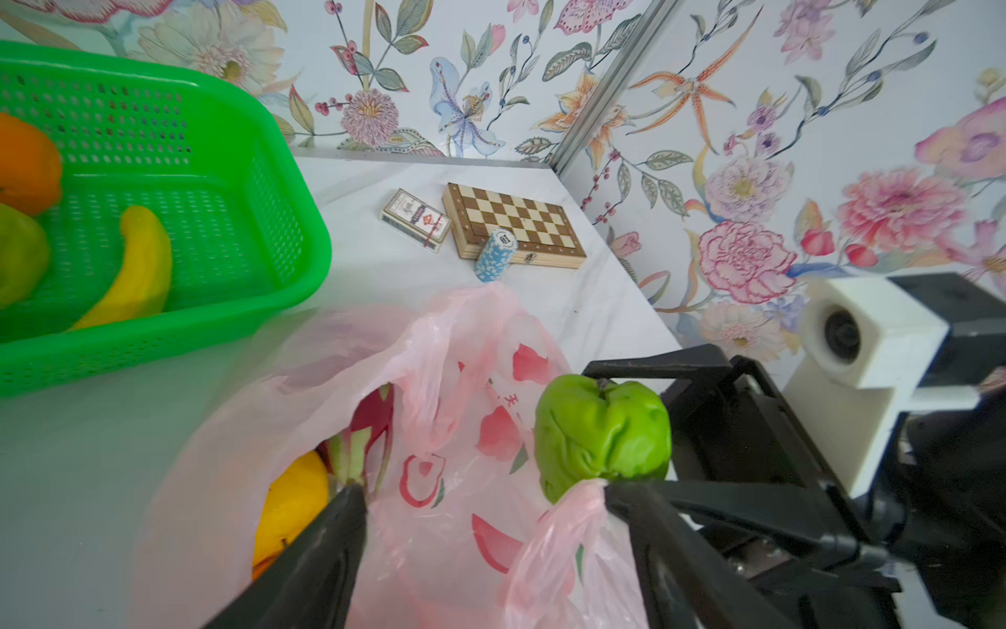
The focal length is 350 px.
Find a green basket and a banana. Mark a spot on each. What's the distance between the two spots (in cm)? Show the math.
Green basket: at (165, 140), depth: about 35.1 cm
Banana: at (134, 297), depth: about 27.3 cm
Offset across the image: about 15.7 cm
Depth offset = 35.1 - 27.3 = 7.8 cm
Straight-line distance = sqrt(offset across the image^2 + depth offset^2) = sqrt(15.7^2 + 7.8^2) = 17.5 cm
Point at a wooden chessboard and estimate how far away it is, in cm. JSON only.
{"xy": [480, 210], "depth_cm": 55.1}
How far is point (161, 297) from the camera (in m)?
0.29
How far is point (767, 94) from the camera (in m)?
0.57
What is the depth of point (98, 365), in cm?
24.9
